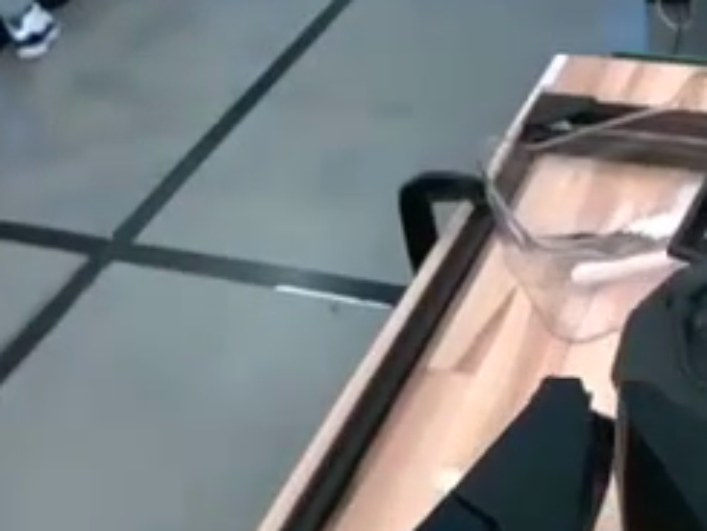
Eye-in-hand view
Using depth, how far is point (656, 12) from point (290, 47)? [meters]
Roughly 1.14 metres
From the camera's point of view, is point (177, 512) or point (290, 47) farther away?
Point (290, 47)
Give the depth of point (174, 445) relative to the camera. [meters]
Roughly 1.88 metres
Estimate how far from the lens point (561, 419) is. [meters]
Roughly 0.09 metres
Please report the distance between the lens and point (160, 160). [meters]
Roughly 2.66 metres
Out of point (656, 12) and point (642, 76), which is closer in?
Point (642, 76)
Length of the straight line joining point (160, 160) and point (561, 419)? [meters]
Roughly 2.64 metres
